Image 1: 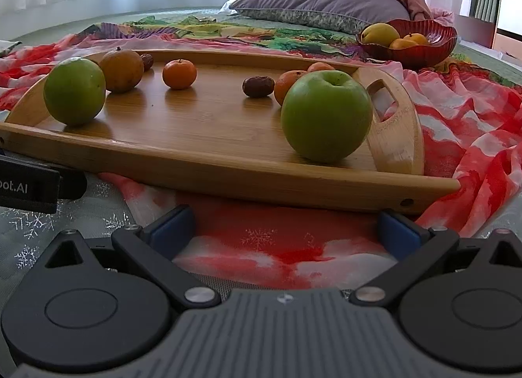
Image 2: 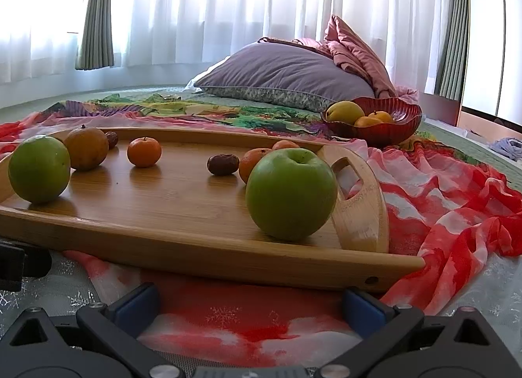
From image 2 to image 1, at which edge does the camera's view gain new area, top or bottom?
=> bottom
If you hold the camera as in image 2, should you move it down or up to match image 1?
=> down
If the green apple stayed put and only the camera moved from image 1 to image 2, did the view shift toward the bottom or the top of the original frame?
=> the top
